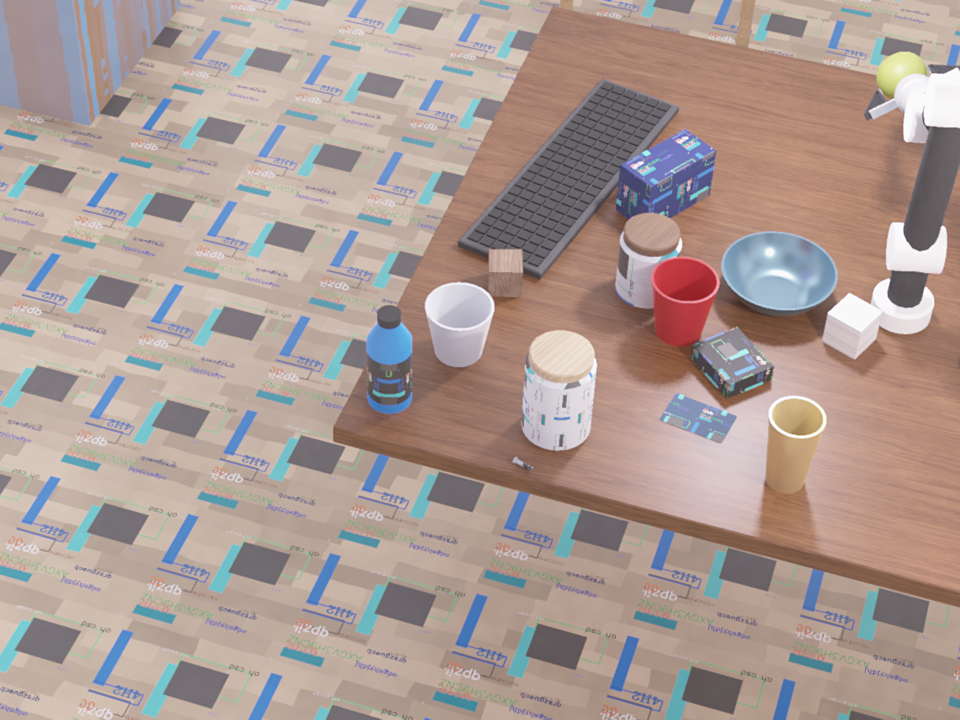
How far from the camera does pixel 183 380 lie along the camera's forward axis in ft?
11.43

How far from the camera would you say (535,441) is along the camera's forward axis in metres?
2.46

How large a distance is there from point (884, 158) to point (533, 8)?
5.133ft

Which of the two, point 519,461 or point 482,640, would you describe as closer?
point 519,461

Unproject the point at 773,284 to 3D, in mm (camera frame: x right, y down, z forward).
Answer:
(400, -103, 2688)

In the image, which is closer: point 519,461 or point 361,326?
point 519,461

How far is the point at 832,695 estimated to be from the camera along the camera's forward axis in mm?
3046

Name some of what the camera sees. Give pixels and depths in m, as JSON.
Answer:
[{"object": "keyboard", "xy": [569, 176], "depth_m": 2.819}, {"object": "bottle", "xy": [389, 362], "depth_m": 2.439}]

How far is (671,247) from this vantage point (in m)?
2.58

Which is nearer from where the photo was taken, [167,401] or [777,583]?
[777,583]

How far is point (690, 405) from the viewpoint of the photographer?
2.53 metres

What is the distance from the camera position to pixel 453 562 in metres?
3.21

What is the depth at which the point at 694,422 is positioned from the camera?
250.7cm

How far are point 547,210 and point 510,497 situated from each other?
70.5cm

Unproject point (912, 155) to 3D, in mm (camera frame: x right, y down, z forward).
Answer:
(636, -301, 2899)

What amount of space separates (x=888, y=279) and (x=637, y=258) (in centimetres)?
35.1

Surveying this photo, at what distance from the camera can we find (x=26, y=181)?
3851mm

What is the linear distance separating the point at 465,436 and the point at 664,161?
53.2 cm
